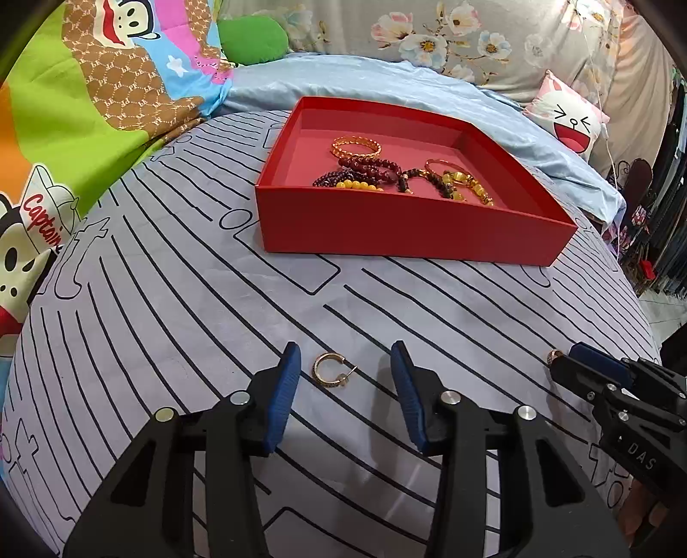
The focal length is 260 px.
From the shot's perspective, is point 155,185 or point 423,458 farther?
point 155,185

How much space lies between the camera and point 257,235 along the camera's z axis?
174 mm

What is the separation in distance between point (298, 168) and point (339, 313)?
15.9cm

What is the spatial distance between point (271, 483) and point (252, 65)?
1109 mm

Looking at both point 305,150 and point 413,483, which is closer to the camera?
point 413,483

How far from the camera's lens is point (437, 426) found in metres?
0.067

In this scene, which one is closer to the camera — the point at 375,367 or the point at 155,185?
the point at 375,367

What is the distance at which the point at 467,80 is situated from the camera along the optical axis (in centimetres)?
89.3

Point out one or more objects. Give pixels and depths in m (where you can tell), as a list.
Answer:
- gold hoop earring (329, 370)
- red tray (408, 234): 0.154 m
- cat pillow (571, 120)
- grey striped cloth (172, 300): 0.134 m
- light blue sheet (387, 81): 0.534 m

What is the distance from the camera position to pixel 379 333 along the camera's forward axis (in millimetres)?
138

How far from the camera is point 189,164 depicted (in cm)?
23.7

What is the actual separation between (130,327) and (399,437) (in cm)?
15.9

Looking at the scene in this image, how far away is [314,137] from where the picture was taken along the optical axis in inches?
11.38

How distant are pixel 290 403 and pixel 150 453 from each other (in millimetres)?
56

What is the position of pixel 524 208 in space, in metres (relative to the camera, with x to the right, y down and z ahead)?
(0.182, -0.071, 0.213)

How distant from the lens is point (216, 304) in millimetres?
137

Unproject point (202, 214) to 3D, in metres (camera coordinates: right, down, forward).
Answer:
(-0.112, -0.051, 0.184)

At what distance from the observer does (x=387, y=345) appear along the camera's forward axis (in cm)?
13.4
